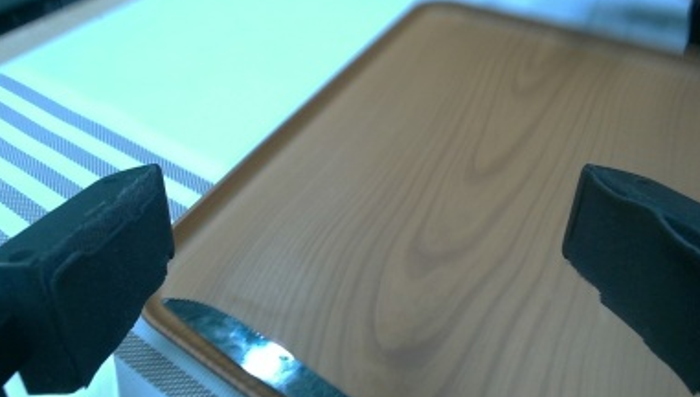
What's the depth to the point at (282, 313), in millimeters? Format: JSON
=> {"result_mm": 188}
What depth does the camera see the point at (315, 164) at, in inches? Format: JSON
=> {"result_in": 10.0}
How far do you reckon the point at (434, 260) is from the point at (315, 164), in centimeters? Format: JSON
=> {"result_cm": 9.7}
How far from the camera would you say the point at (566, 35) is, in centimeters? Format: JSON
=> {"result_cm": 35.8}
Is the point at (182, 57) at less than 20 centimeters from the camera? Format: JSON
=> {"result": false}
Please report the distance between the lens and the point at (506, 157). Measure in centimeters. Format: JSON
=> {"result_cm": 26.1}
